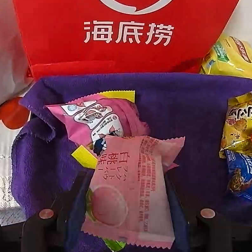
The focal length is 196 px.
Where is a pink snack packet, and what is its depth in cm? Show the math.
Location: (133, 185)
Opposite edges: (89, 185), (166, 192)
Size in pixels = √((166 - 89)² + (192 - 185)²) = 77 px
True size ≈ 4.2 cm
Depth = focal length × true size / size in pixels = 196 × 4.2 / 77 = 10.7 cm
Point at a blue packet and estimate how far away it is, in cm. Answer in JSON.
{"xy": [240, 176], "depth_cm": 19.2}
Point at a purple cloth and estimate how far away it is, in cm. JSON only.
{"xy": [161, 97], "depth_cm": 24.7}
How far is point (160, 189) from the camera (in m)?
0.10
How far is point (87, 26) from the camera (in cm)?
17.2
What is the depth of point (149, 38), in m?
0.20
